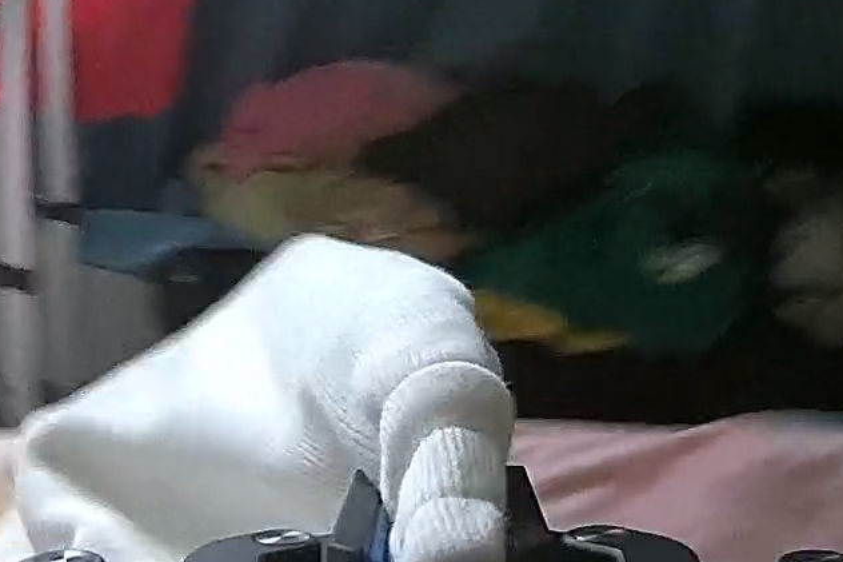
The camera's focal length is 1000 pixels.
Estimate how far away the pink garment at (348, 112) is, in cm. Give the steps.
Physical size ≈ 35.5 cm
Endpoints: (217, 139), (456, 91)
Size in pixels = √((456 − 217)² + (139 − 91)²) = 244 px
Depth = focal length × physical size / size in pixels = 1000 × 35.5 / 244 = 145.5 cm
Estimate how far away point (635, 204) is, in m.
1.274
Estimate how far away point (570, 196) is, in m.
1.300
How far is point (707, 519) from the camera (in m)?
0.524
